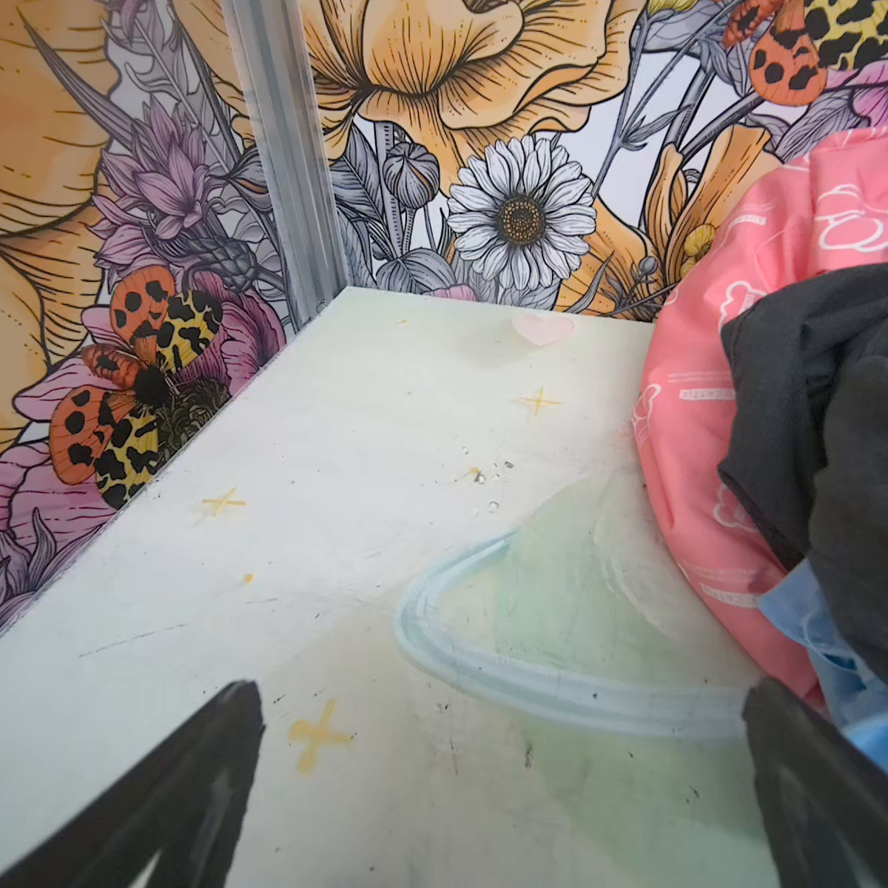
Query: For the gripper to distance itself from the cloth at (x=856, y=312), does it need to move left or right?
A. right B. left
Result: B
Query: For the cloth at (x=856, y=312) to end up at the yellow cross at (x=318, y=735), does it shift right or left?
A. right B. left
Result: B
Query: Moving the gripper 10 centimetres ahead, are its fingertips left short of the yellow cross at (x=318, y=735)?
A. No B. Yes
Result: A
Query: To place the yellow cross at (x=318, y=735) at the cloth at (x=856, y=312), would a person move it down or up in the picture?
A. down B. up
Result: B
